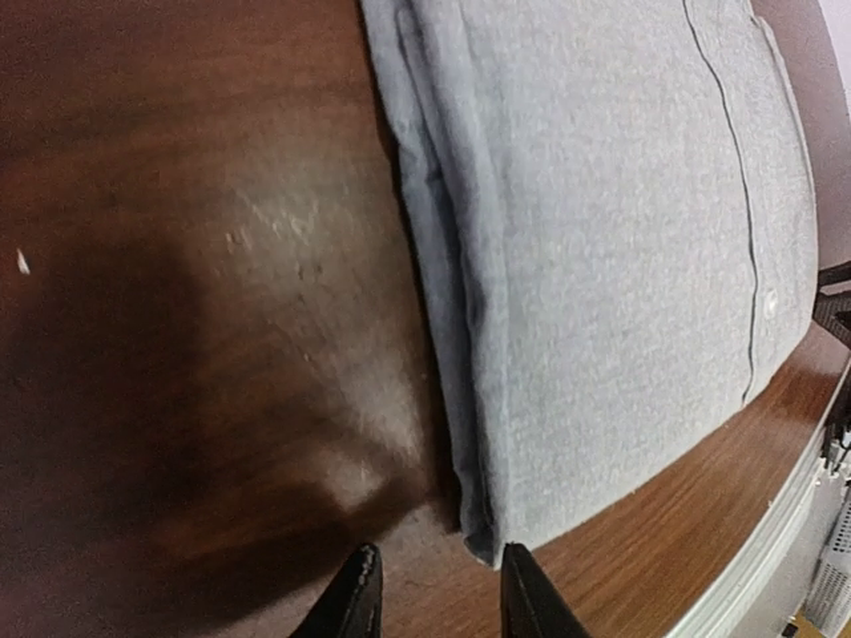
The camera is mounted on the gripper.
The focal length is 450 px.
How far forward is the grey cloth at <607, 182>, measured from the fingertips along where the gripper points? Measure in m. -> Approx. 0.060 meters.
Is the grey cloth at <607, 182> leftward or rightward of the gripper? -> Right.
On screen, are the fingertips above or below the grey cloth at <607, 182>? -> Below.
